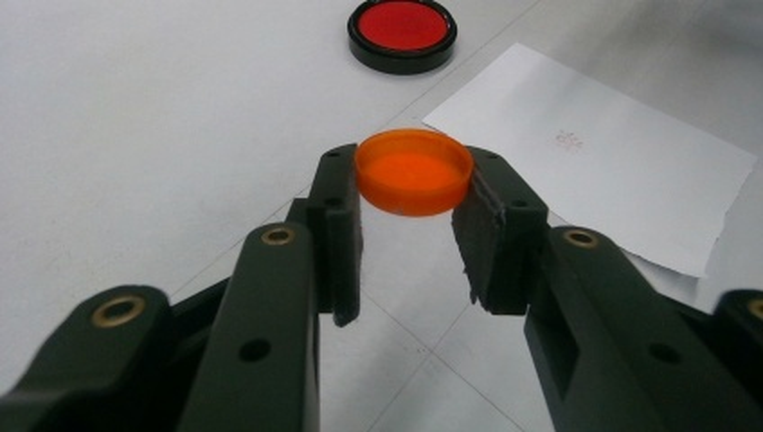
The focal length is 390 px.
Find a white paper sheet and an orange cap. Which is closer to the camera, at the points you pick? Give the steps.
White paper sheet: at (637, 175), depth ≈ 19.7 cm
Orange cap: at (414, 164), depth ≈ 11.1 cm
Comparison: 11.1 < 19.7
Closer: orange cap
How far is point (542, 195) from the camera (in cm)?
18.8
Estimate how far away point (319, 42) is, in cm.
25.0
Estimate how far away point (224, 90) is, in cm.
22.2
